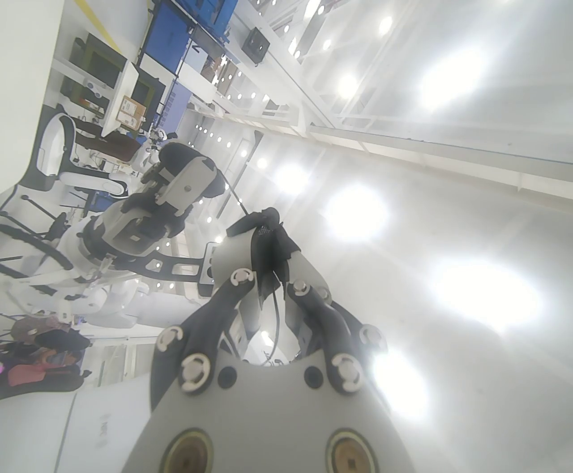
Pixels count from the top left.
What's the depth to the spot at x=165, y=41?
a) 4.4 m
b) 8.8 m
a)
what is distance of the spot at x=51, y=156 to the camera
a) 0.9 m
b) 1.6 m
b)
Let me know the depth of the spot at x=358, y=187.
a) 8.6 m
b) 4.3 m
b)
Is the black strap @ x=269, y=251 in excess of 0.08 m from the lens?
a) Yes
b) No
a)
Measure the straight-line distance from the spot at x=172, y=19 to the spot at x=51, y=156.
a) 7.2 m
b) 3.0 m
c) 4.7 m
d) 2.0 m
c)
